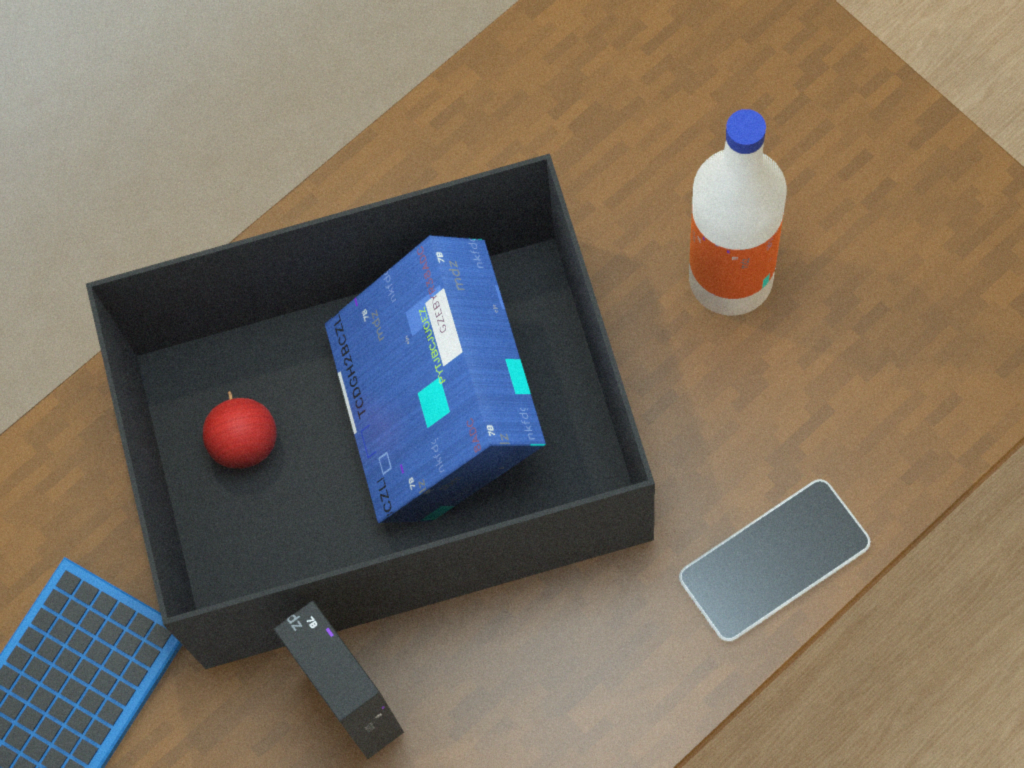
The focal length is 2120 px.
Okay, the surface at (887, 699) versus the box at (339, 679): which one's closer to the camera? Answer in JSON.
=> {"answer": "box at (339, 679)"}
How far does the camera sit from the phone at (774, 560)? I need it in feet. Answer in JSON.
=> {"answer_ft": 5.9}
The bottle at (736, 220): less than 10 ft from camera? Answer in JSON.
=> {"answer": true}
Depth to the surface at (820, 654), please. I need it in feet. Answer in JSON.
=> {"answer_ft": 8.3}
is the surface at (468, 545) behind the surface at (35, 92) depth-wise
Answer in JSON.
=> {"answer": false}
